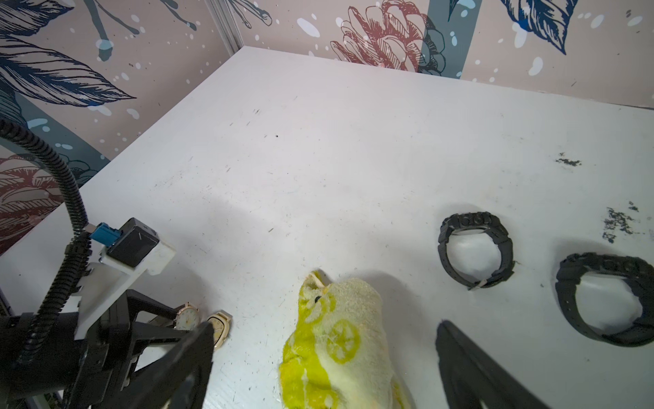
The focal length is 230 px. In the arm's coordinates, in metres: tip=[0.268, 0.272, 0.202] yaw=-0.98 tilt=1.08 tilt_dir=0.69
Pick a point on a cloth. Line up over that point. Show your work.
Cloth: pixel (336, 340)
Spot straight below the gripper: (350, 352)
Offset right in the picture ~ -0.012 m
Offset up in the picture ~ 0.008 m
Picture right, in the arm's axes = (cos(yaw), sin(yaw)) = (cos(-0.98), sin(-0.98)) = (0.557, -0.830)
Picture up, in the arm's axes = (-sin(yaw), cos(yaw)) = (0.830, 0.557)
Move = offset right * picture right + offset up * picture up = -0.012 * (0.557, -0.830) + 0.008 * (0.830, 0.557) = (0.000, 0.014) m
Goal = tip + move = (0.268, 0.272) + (0.000, 0.014) = (0.268, 0.286) m
Length of the move = sqrt(0.000**2 + 0.014**2) = 0.014 m
Already lined up (within 0.02 m)? 0.014 < 0.02, so yes
